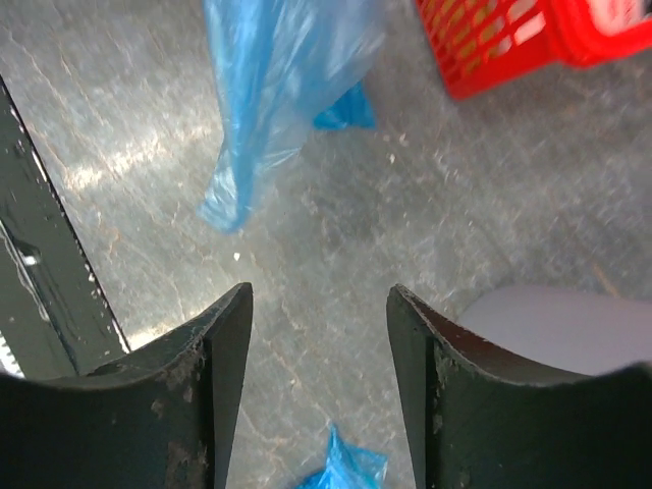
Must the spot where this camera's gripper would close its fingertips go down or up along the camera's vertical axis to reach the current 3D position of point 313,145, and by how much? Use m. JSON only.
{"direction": "up", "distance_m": 0.128}

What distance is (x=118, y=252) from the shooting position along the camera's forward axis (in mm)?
434

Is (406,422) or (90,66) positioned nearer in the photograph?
(406,422)

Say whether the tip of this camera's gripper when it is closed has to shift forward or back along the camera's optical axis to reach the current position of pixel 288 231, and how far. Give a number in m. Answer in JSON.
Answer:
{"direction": "forward", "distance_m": 0.296}

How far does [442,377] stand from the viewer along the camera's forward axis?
83mm

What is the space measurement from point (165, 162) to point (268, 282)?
0.17 metres

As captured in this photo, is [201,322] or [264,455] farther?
[264,455]

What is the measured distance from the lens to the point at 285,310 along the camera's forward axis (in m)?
0.45

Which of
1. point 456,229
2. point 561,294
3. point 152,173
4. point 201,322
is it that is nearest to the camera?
point 201,322

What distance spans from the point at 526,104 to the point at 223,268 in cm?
39.0

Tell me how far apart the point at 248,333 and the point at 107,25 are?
1.394 feet

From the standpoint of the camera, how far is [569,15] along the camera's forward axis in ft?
0.69

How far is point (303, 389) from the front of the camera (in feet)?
1.51

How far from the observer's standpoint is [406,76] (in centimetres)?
44.0

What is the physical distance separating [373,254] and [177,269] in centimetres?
21.8

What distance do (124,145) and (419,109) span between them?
0.32 m

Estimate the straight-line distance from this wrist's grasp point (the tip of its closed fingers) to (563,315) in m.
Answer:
0.28

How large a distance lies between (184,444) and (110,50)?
1.515 feet

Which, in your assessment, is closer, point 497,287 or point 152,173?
point 152,173

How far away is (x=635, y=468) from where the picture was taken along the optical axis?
0.122 feet

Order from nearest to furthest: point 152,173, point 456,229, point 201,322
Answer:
point 201,322 → point 152,173 → point 456,229

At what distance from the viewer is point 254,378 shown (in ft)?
1.50

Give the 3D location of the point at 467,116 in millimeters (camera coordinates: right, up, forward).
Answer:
(161, 146, 448)

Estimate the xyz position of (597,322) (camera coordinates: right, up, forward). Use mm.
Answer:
(208, -58, 300)

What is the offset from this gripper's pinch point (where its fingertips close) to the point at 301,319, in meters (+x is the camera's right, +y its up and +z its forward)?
(-0.024, -0.066, 0.305)

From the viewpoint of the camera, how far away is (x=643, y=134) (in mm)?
466

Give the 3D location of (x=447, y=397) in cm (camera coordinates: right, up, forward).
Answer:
(2.5, -3.0, 7.9)
